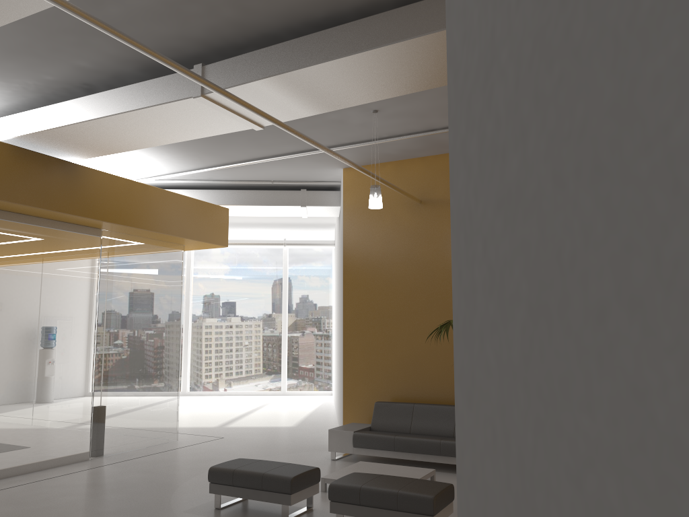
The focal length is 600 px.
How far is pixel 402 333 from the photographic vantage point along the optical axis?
30.0ft

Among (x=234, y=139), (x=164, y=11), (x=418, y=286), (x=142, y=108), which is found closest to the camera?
(x=164, y=11)

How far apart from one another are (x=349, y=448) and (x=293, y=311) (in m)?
9.65

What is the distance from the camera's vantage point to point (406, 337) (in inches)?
359

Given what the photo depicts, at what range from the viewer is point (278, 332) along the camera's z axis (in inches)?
692

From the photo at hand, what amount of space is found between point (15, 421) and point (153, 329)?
2.52 m

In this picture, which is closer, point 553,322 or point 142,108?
point 553,322

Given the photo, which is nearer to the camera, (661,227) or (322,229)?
(661,227)

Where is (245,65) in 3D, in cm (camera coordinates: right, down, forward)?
(-91, -178, 550)

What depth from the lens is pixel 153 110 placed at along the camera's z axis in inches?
241

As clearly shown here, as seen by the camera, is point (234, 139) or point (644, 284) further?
point (234, 139)

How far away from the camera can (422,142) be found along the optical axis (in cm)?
863

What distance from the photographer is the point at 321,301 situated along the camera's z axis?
17737mm

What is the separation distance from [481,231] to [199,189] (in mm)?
10201

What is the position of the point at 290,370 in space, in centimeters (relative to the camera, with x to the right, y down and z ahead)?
(-158, 328, 1745)

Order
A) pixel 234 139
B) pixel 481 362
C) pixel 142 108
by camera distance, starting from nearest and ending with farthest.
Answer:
pixel 481 362
pixel 142 108
pixel 234 139

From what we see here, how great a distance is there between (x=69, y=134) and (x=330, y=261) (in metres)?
11.5

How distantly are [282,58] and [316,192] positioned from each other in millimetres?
5811

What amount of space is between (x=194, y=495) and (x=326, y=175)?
576 cm

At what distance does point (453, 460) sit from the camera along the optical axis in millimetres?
7532

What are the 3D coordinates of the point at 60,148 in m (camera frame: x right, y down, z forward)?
(-3.54, -1.37, 7.44)

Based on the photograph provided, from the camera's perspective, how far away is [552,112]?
0.93 metres

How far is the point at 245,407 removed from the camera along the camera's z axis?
14465mm
